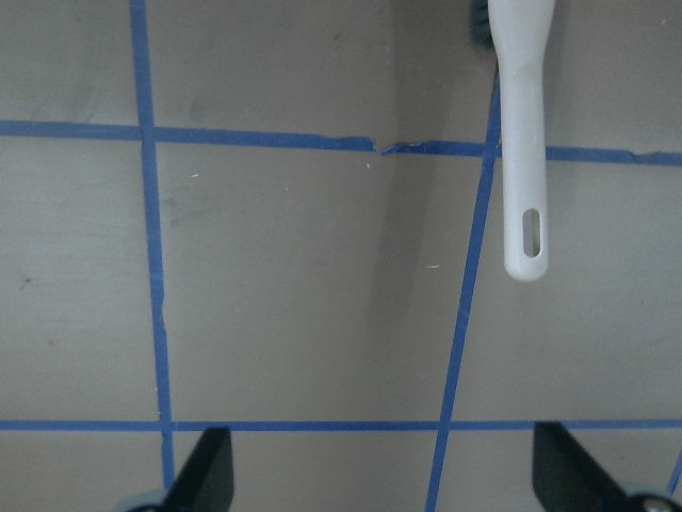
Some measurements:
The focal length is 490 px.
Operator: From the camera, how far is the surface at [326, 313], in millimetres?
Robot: It's 390 millimetres away.
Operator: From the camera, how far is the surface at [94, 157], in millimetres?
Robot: It's 335 millimetres away.
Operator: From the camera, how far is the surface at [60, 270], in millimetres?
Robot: It's 362 millimetres away.
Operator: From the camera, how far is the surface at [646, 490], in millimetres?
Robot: It's 483 millimetres away.
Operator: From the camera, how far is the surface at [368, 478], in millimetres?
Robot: It's 452 millimetres away.
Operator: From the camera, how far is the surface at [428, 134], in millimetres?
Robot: It's 346 millimetres away.
